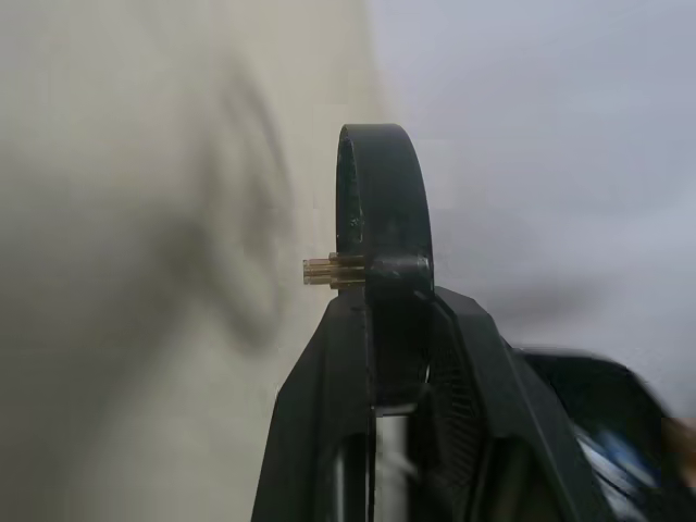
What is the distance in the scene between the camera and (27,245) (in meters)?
0.095

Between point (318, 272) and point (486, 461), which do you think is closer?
point (486, 461)

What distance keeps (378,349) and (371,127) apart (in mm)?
53

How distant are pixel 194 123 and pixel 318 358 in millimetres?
112

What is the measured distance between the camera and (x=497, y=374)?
0.066m

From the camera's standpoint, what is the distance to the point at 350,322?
0.244ft

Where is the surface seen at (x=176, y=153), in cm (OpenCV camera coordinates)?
(-5.6, -3.5, 13.8)

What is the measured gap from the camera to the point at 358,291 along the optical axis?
0.084 metres

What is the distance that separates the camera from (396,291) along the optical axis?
8.4 cm

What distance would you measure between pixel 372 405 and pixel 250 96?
0.531 feet

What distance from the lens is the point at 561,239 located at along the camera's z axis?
0.844 m

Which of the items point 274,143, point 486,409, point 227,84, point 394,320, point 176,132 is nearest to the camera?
point 486,409

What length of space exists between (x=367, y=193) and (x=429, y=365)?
1.50 inches

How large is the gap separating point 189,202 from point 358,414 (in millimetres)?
105

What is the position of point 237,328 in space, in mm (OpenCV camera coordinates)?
(-40, 25, 156)

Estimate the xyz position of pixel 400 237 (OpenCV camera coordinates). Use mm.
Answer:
(10, -5, 85)

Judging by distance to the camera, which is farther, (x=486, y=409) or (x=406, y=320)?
(x=406, y=320)

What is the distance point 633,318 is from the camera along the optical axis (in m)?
0.893

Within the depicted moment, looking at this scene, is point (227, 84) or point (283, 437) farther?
point (227, 84)

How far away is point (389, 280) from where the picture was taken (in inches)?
3.30

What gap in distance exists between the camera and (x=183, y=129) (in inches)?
5.61

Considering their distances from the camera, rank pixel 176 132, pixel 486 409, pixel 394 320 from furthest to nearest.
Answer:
pixel 176 132, pixel 394 320, pixel 486 409

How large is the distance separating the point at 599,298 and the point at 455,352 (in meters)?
0.958
